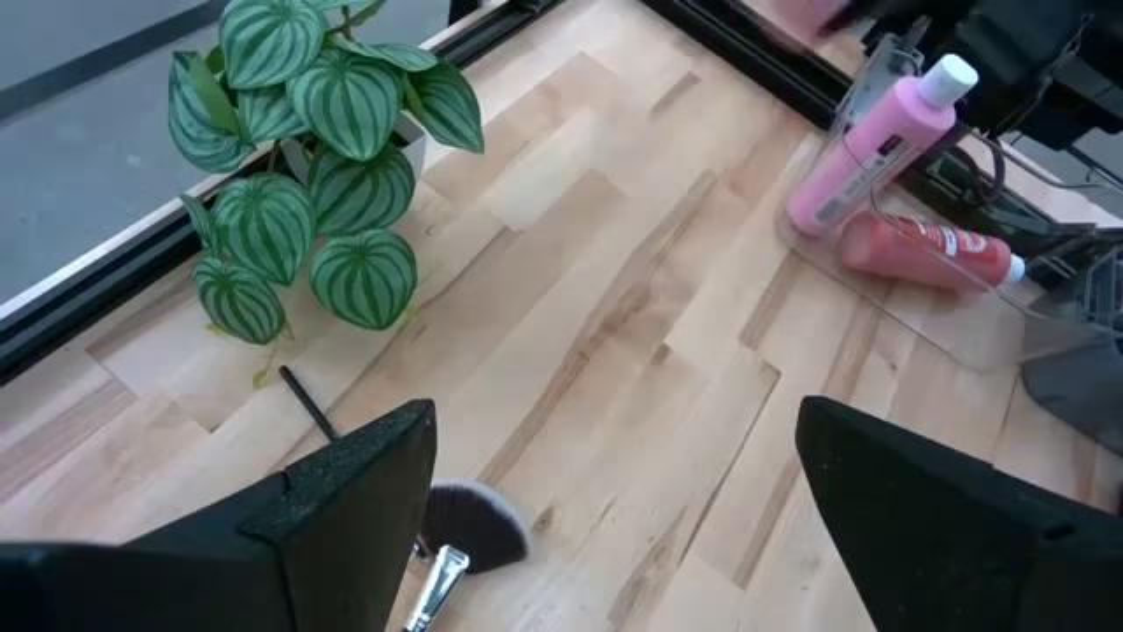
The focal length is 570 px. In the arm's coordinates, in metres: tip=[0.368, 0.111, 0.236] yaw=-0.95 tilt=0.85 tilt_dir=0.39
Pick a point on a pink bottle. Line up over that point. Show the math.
Pink bottle: at (909, 120)
Where the gripper would land: (481, 547)
Offset right in the image ≈ 0.258 m
Offset up in the image ≈ 0.262 m
Image right, in the arm's axes = (cos(yaw), sin(yaw)) = (cos(-0.95), sin(-0.95)) = (0.582, -0.813)
Image up, in the arm's axes = (-sin(yaw), cos(yaw)) = (0.813, 0.582)
Move = offset right × image right + offset up × image up = 0.258 × (0.582, -0.813) + 0.262 × (0.813, 0.582) = (0.363, -0.057) m
Goal = tip + move = (0.368, 0.111) + (0.363, -0.057) = (0.731, 0.054) m
Length of the move = √(0.363² + (-0.057)²) = 0.367 m
Already lined up (within 0.02 m)? 0.367 ≥ 0.02, so no
